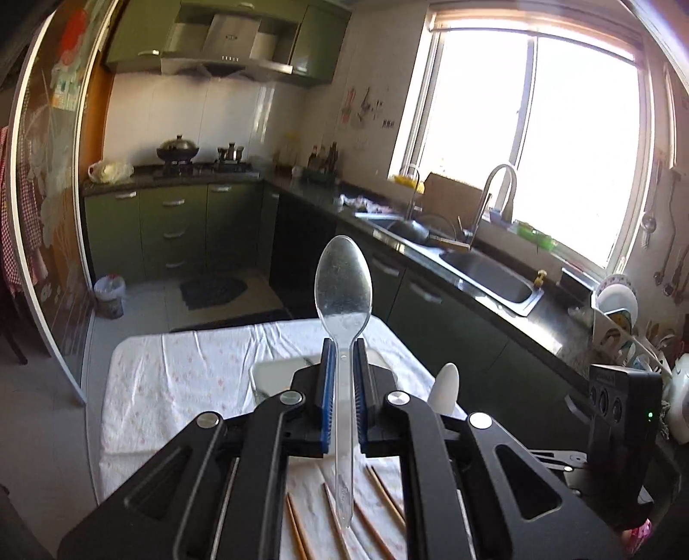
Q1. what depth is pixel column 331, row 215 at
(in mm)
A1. It's roughly 1135 mm from the lens.

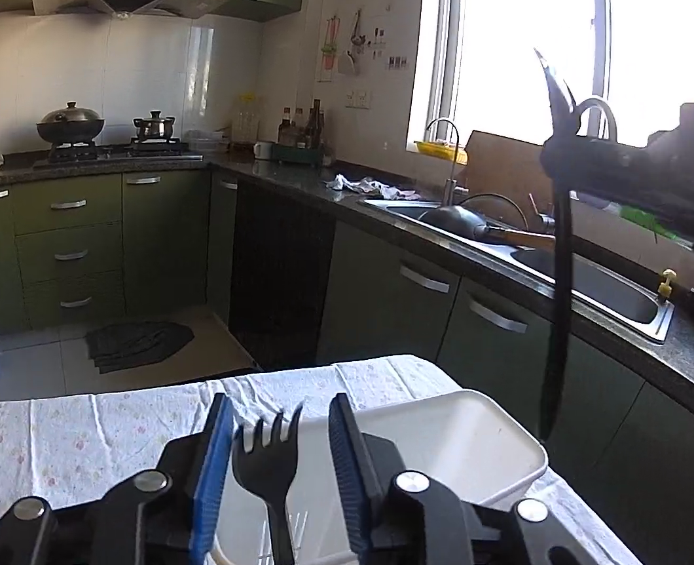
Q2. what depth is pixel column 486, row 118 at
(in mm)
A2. It's roughly 1383 mm from the lens.

